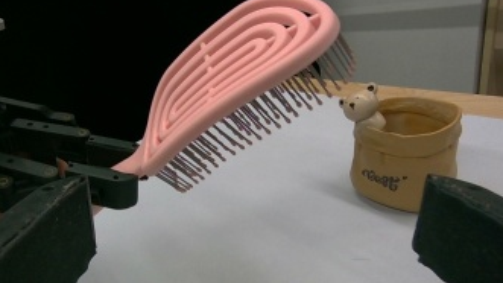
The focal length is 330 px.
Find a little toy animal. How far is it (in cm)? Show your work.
Location: (360, 104)
Edge pixels: (357, 92), (374, 126)
Apparent size = √((374 − 357)² + (126 − 92)²) = 38 px
Actual size ≈ 3.1 cm
Depth = focal length × actual size / apparent size = 330 × 3.1 / 38 = 26.9 cm
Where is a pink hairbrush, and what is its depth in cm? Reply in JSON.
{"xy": [218, 114], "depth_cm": 15.1}
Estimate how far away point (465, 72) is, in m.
1.272
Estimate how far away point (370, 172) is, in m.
0.283
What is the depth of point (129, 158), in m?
0.199
